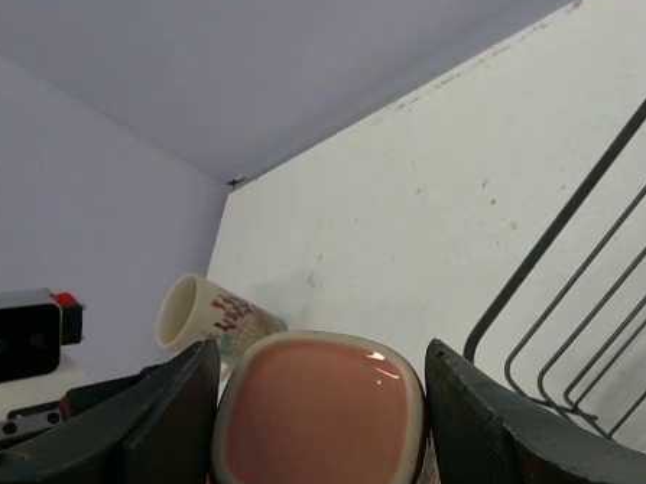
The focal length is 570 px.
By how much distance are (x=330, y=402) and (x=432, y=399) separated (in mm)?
25

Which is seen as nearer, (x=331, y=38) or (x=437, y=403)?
(x=437, y=403)

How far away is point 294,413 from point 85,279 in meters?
0.823

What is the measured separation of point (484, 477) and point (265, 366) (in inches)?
2.83

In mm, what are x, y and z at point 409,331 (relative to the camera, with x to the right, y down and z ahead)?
(84, 88, 552)

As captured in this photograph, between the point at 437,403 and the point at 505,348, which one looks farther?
the point at 505,348

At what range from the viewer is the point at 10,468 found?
65 millimetres

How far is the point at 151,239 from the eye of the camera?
0.967 metres

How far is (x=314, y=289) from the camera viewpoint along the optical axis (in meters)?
0.708

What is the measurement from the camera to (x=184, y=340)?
0.625 meters

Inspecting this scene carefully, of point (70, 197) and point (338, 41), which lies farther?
point (70, 197)

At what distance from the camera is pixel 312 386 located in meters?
0.142

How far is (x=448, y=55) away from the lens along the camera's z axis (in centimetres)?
70.3

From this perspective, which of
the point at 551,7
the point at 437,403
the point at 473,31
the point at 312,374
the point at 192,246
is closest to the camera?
the point at 437,403

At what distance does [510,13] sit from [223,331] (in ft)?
1.568

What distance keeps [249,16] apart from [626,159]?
18.71 inches

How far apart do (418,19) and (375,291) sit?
323mm

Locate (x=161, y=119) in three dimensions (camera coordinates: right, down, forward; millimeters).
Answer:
(-267, -201, 947)

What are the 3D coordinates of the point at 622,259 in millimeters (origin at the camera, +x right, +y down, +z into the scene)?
(221, 13, 417)

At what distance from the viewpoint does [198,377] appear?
12.1 centimetres

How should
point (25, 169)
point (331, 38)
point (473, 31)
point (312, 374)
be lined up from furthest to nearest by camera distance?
point (25, 169)
point (331, 38)
point (473, 31)
point (312, 374)

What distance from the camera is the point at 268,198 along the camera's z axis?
0.916 meters

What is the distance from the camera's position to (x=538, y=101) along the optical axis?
0.550 meters
